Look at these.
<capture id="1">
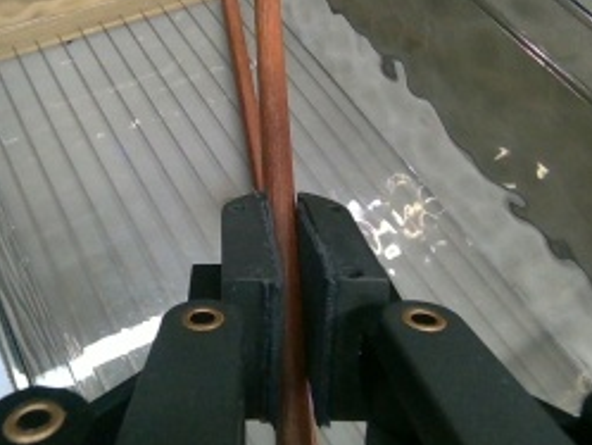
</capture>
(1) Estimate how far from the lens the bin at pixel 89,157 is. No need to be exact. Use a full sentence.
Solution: The image puts the bin at pixel 89,157 at a depth of 20 cm.
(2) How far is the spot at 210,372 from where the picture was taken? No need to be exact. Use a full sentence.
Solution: Relative to the camera, the spot at 210,372 sits at a depth of 6 cm.
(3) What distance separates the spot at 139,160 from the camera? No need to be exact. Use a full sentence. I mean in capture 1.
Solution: The spot at 139,160 lies at roughly 20 cm from the camera.
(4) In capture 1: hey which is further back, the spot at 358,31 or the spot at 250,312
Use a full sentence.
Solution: Between the spot at 250,312 and the spot at 358,31, the one that lies farther from the camera is the spot at 358,31.
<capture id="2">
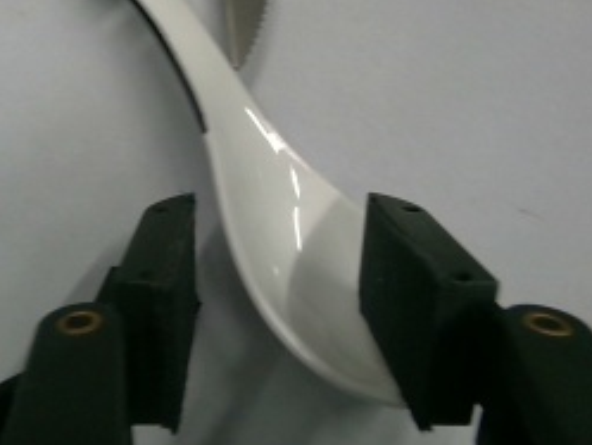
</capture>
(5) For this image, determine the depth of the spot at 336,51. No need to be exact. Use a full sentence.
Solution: The depth at the spot at 336,51 is 15 cm.
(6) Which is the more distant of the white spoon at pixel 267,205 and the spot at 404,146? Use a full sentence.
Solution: Of the white spoon at pixel 267,205 and the spot at 404,146, the more distant from the viewpoint is the spot at 404,146.
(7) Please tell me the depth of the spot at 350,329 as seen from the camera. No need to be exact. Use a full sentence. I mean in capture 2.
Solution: The camera is separated from the spot at 350,329 by 10 cm.
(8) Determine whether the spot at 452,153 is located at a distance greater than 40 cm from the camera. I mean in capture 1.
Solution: Nope.
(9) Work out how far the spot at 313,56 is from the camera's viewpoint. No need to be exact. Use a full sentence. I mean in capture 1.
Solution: The camera is separated from the spot at 313,56 by 24 cm.
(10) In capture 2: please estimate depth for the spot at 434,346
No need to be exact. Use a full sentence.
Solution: The spot at 434,346 has a depth from the camera of 7 cm.
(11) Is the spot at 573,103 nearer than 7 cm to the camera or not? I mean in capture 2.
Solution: Nope.
